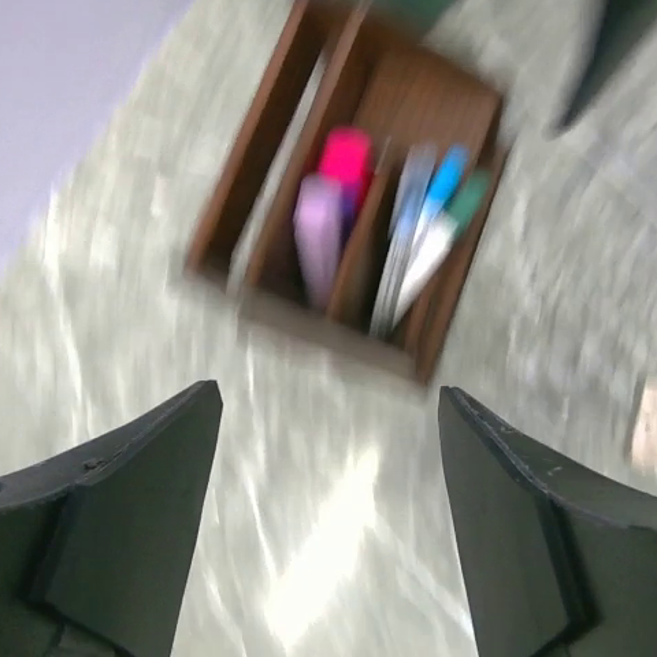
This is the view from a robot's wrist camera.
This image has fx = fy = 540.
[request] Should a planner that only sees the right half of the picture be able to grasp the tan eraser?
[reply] yes
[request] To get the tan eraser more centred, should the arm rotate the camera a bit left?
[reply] no
